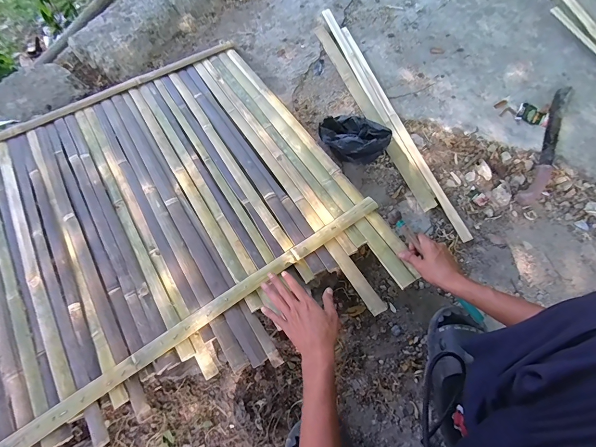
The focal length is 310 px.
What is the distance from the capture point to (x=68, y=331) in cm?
65.3

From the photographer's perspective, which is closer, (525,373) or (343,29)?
(525,373)

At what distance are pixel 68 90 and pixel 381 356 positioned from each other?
4.196 ft

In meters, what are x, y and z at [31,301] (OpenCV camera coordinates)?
(-0.591, 0.174, 0.681)

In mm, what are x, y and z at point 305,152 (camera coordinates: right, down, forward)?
(20, -193, 843)

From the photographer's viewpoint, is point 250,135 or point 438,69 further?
point 438,69

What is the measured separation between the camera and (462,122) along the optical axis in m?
0.916

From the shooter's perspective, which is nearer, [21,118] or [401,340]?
[401,340]

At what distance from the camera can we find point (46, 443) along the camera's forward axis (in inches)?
21.98

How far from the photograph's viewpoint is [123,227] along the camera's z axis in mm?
773

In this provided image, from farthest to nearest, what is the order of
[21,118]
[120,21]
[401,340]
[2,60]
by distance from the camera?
[2,60]
[120,21]
[21,118]
[401,340]

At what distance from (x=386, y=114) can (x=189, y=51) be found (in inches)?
30.50

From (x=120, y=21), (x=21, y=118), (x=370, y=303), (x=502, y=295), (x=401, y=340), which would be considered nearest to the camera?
(x=502, y=295)

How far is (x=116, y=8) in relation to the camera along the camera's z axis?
1153mm

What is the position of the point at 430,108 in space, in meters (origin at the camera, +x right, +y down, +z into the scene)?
(0.403, -0.350, 0.943)

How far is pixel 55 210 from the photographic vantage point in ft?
2.621

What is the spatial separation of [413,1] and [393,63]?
353 millimetres

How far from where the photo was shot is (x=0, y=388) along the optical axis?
602 millimetres

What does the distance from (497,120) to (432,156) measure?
0.221 meters

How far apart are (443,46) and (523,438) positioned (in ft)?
3.654

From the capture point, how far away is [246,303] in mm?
668

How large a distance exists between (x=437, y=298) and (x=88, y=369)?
786 mm

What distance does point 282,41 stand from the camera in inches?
44.94
